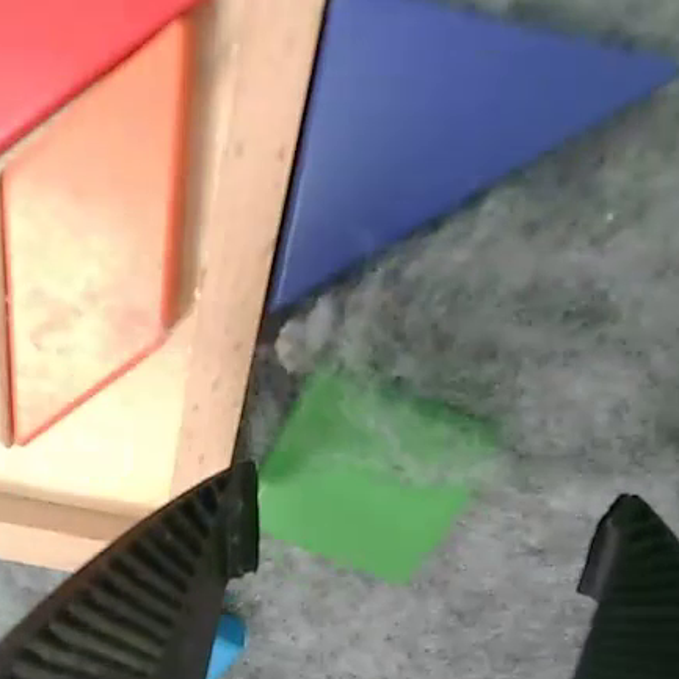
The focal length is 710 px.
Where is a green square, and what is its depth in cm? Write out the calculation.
Position in the image: (372, 479)
Opposite edges: (276, 439), (460, 512)
Apparent size = sqrt((460 - 276)^2 + (512 - 439)^2) = 198 px
Physical size ≈ 3.7 cm
Distance from the camera = focal length * physical size / apparent size = 710 * 3.7 / 198 = 13.3 cm
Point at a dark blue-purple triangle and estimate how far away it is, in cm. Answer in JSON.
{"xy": [441, 110], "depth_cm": 10.1}
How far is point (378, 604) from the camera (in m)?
0.15
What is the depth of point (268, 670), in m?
0.16
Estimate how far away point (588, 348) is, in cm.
12.5
